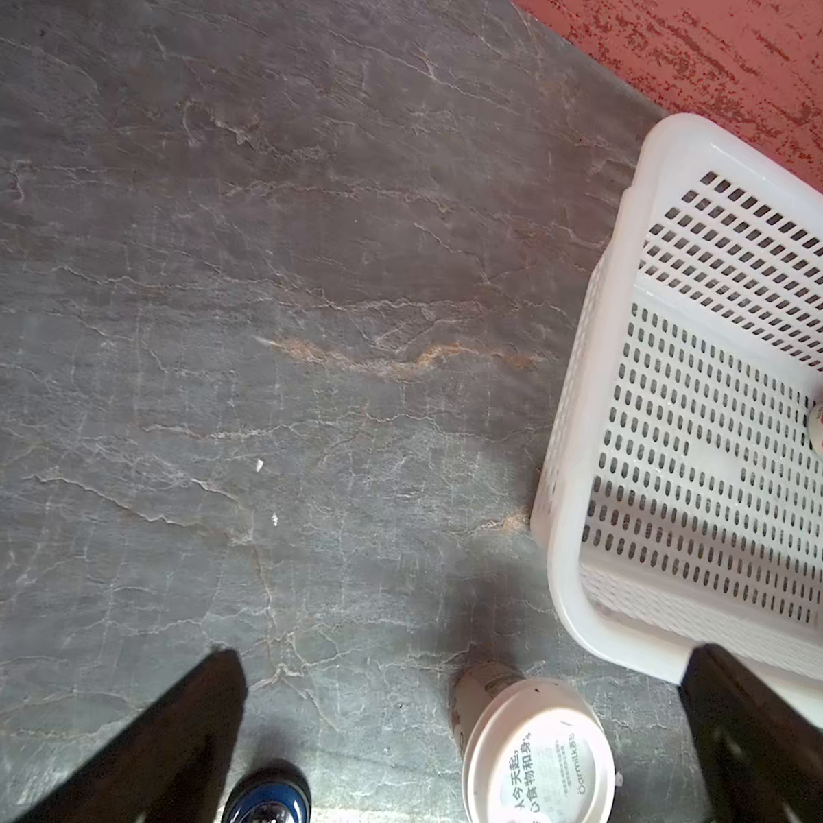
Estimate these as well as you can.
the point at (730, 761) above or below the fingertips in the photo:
below
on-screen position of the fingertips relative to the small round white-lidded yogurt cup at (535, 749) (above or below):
above
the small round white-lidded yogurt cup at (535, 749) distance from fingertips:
16.0 centimeters
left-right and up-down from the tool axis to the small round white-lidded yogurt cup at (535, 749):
right: 3.3 centimeters, then down: 14.3 centimeters
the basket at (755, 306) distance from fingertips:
35.2 centimeters
